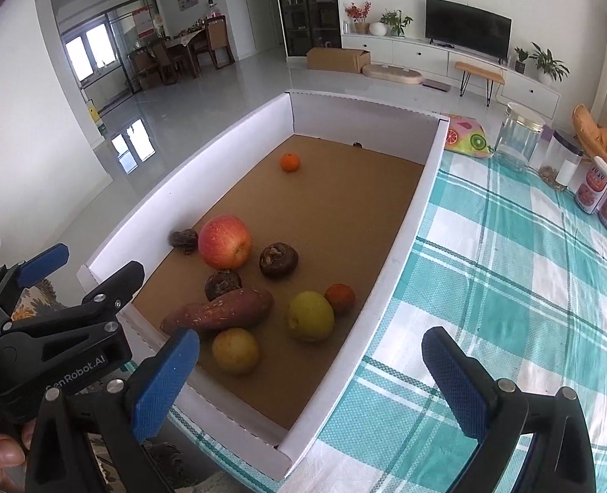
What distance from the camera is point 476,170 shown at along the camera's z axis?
1.339 ft

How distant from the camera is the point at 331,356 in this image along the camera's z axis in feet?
0.83

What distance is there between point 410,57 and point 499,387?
116.40 inches

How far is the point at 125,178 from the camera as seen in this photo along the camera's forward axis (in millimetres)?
1714

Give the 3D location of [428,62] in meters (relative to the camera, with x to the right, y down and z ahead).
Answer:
(1.231, -1.846, 1.943)

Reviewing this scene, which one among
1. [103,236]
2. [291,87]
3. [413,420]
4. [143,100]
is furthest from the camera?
[143,100]

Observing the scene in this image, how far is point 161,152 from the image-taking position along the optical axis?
6.020ft

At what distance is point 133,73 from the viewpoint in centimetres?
340.7

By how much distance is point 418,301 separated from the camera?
28.0 centimetres

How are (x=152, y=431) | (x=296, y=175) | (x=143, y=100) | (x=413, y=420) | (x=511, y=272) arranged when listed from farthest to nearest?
(x=143, y=100) → (x=296, y=175) → (x=511, y=272) → (x=413, y=420) → (x=152, y=431)

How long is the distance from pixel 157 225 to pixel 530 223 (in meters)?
0.58

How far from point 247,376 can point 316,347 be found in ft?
0.26

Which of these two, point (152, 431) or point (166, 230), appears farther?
point (166, 230)

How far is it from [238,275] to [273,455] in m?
0.21

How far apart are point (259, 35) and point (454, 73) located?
3157 millimetres

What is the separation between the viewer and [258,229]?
370 mm

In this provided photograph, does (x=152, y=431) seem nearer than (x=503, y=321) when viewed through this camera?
Yes

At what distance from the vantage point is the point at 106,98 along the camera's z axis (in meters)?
3.32

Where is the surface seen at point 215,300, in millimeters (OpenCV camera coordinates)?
(-88, 54, 251)

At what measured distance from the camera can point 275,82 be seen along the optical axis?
2.38 m

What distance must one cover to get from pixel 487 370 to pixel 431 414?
83 millimetres

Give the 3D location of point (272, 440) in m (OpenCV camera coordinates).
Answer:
(-0.023, 0.135, 0.147)

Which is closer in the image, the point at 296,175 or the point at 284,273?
the point at 284,273
